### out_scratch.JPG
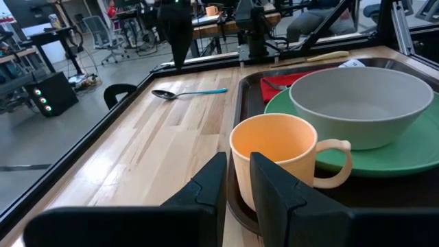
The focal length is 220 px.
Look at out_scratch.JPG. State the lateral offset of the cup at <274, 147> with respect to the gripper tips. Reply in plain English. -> The sideways correction needed to align the end effector with the cup at <274, 147> is 5.2 centimeters right.
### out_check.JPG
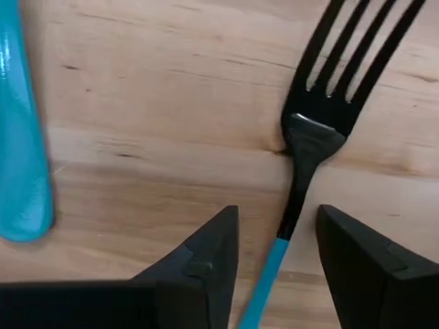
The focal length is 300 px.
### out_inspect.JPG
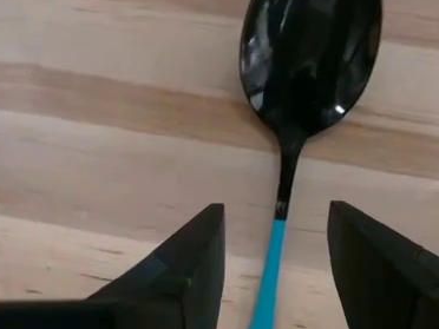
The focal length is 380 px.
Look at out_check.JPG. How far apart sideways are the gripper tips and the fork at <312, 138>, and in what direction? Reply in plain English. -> The left/right displacement of the fork at <312, 138> relative to the tool tip is 1.2 centimeters right.
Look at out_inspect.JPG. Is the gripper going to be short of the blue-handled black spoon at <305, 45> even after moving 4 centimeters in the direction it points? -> no
